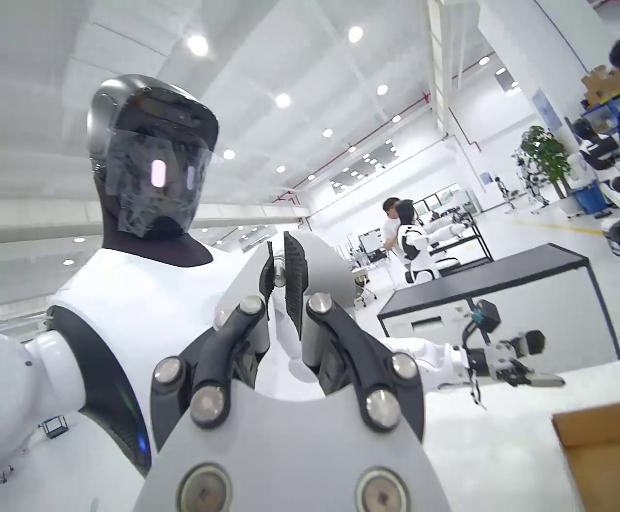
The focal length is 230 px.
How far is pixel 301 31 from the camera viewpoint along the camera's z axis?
2.775 m

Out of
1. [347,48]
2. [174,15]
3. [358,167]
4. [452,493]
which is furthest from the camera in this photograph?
[358,167]

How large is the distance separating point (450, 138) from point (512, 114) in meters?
1.211

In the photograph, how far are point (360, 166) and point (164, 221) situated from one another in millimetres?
6668

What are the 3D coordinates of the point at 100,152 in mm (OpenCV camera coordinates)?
(-254, -129, 289)

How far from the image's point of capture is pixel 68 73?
2.137 m

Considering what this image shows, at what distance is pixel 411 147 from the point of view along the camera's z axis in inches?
222.80

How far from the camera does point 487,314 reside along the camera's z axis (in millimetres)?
408

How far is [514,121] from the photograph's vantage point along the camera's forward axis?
14.074 feet

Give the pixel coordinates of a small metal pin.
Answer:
(279, 272)

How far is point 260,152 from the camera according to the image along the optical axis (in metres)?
4.724

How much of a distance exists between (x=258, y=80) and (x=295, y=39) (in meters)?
0.706

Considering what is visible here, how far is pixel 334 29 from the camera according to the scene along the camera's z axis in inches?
114.28

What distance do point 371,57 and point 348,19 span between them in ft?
2.936

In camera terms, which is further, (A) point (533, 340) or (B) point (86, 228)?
(B) point (86, 228)

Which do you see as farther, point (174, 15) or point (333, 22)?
point (333, 22)

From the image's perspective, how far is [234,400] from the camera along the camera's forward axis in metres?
0.060

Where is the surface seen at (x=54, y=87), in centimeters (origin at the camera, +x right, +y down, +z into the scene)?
(-251.0, -171.9, 217.5)
